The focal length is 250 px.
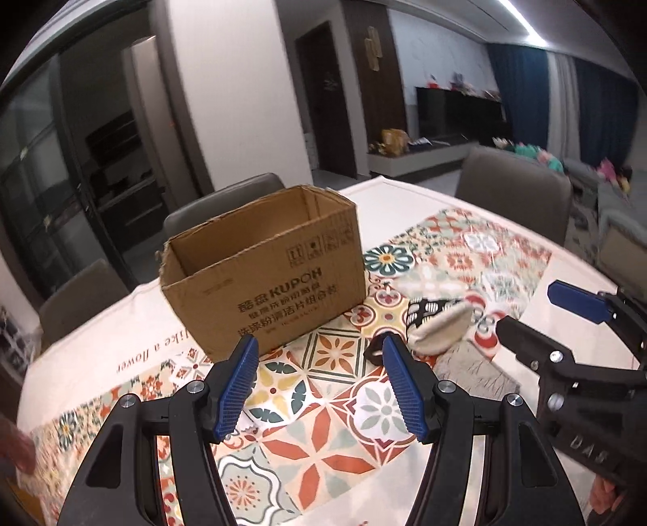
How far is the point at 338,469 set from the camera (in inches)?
7.55

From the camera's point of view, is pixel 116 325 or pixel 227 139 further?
pixel 227 139

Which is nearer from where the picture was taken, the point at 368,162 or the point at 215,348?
the point at 215,348

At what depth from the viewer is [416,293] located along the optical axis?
36.0cm

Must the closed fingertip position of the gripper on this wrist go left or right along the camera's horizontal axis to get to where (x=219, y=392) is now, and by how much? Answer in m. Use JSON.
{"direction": "left", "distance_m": 0.035}

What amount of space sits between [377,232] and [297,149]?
3.653 ft

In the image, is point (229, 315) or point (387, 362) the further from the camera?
point (229, 315)

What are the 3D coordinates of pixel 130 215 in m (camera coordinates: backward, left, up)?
(-2.455, 2.451, 0.777)

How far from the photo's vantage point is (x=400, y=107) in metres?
2.331

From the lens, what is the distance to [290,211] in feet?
1.287

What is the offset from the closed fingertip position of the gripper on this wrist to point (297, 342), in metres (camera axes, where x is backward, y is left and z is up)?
(-0.201, 0.032, -0.057)

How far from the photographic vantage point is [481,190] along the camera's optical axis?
0.586m

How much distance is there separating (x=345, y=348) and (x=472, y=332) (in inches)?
6.87

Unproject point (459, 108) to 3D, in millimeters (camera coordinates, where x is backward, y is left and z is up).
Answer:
(-2517, -1953, 2350)

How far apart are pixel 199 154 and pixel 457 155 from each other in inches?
119.73

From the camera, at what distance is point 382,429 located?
218mm

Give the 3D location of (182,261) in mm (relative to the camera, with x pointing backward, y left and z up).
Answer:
(-340, 213, 21)

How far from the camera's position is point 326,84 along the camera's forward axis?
2.490 meters

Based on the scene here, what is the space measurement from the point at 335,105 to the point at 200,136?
86.81 inches

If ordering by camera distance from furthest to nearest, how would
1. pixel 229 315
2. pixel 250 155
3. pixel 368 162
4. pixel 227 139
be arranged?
pixel 368 162 → pixel 250 155 → pixel 227 139 → pixel 229 315

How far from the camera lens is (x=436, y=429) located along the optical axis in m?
0.061

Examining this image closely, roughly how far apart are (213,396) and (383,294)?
0.326m

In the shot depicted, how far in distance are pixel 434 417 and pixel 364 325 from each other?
269 millimetres

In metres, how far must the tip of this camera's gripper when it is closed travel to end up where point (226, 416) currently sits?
0.069

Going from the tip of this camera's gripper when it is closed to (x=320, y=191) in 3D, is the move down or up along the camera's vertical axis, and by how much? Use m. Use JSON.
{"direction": "up", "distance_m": 0.155}

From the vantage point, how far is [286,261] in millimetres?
262

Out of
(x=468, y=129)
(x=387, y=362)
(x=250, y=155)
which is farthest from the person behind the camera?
(x=468, y=129)
